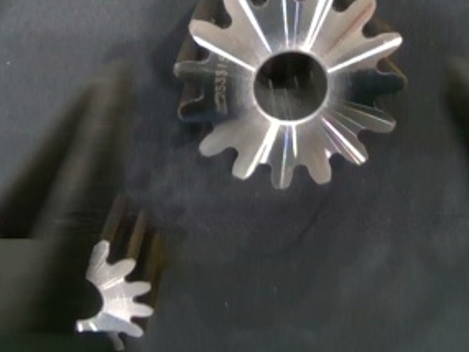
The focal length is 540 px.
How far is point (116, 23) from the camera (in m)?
0.141
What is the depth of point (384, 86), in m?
0.112
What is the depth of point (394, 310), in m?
0.175
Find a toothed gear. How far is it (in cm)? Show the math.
Position in the image: (326, 74)
Endpoints: (193, 19), (380, 133)
Size in the image = √((380 - 193)² + (133 - 19)²) = 219 px
True size ≈ 4.7 cm
Depth = focal length · true size / size in the image = 540 · 4.7 / 219 = 11.6 cm
